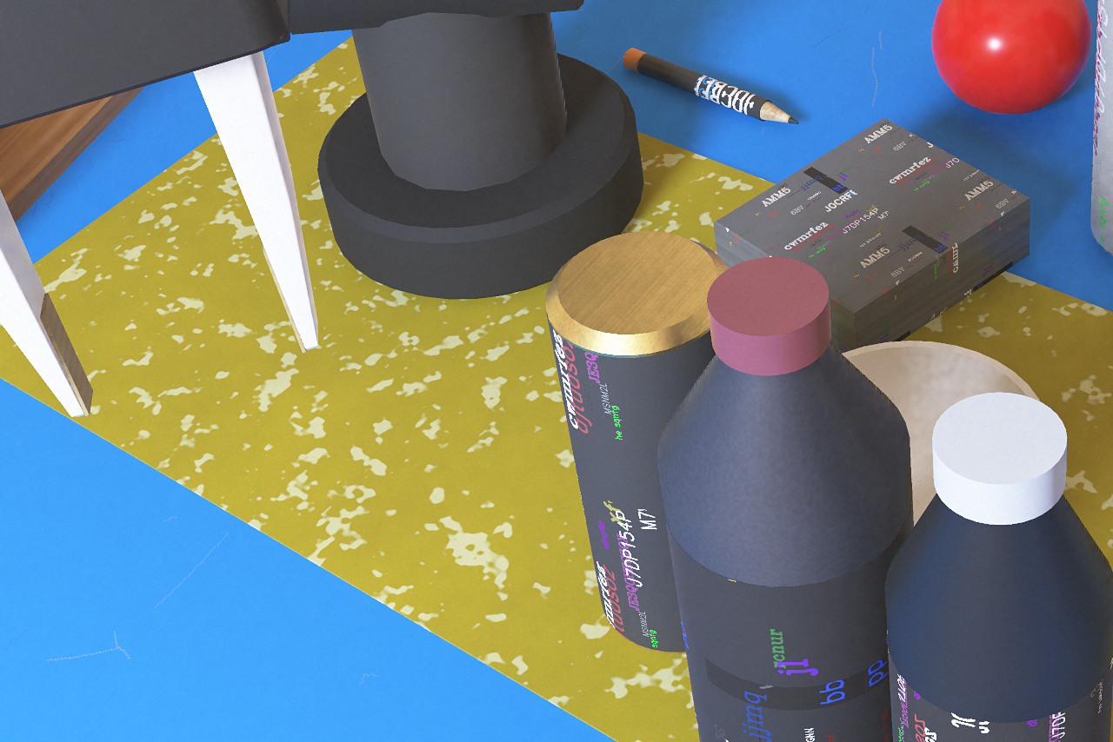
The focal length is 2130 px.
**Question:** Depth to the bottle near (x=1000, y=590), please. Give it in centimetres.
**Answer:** 49.1 centimetres

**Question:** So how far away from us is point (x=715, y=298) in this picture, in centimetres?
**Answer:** 52.7 centimetres

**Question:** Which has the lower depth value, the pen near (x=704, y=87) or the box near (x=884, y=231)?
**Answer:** the box

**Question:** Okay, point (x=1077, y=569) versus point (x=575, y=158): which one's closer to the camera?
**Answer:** point (x=1077, y=569)

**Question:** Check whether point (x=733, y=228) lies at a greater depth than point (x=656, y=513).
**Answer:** yes

